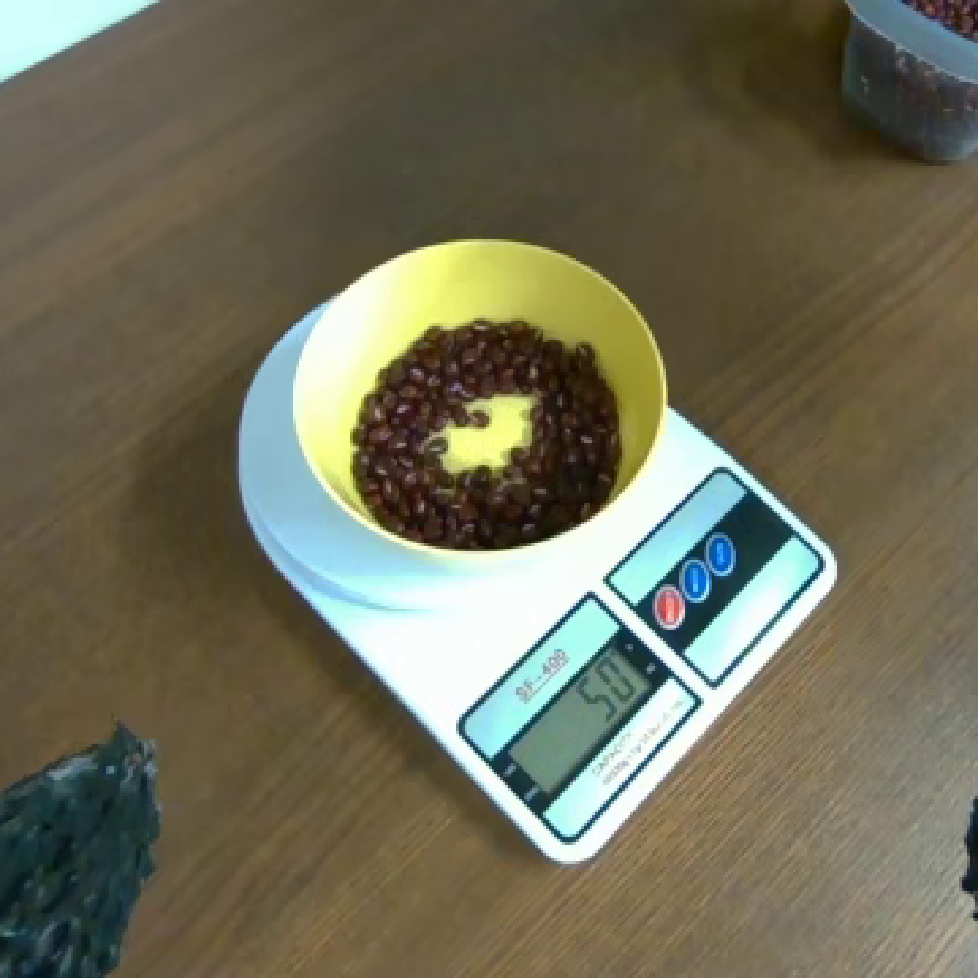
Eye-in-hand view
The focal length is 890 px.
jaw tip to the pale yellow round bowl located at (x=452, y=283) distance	25.6 centimeters
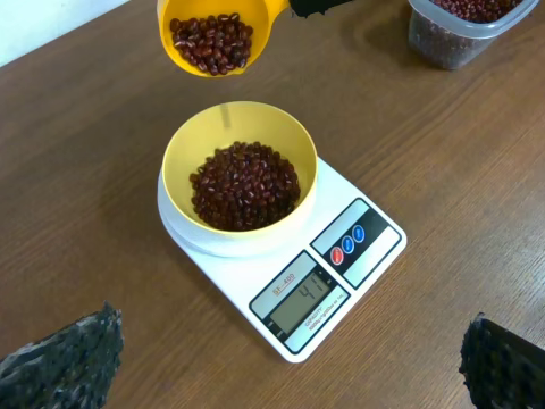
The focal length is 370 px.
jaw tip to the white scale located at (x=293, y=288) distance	21.6 centimeters
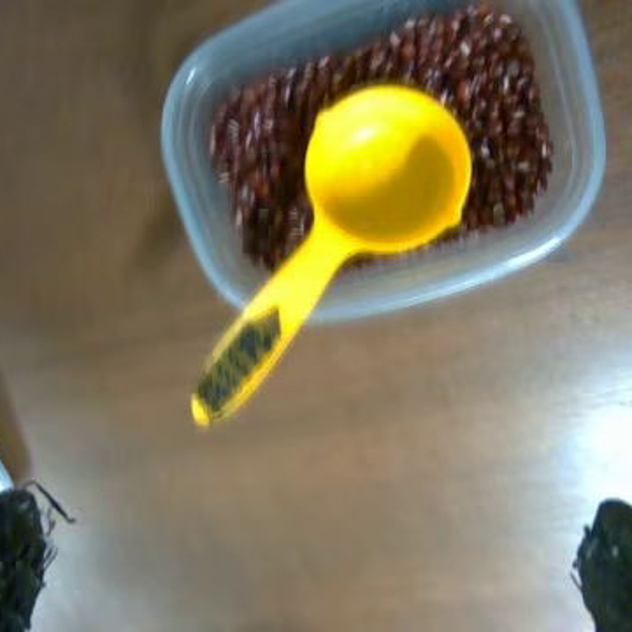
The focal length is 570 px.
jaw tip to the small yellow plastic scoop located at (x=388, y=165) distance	17.2 centimeters
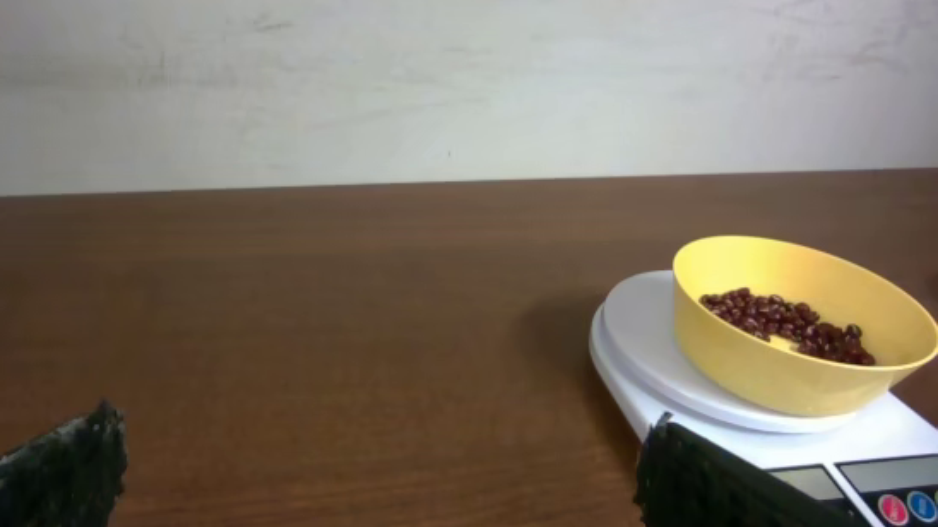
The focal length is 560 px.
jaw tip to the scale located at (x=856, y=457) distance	30.5 centimeters
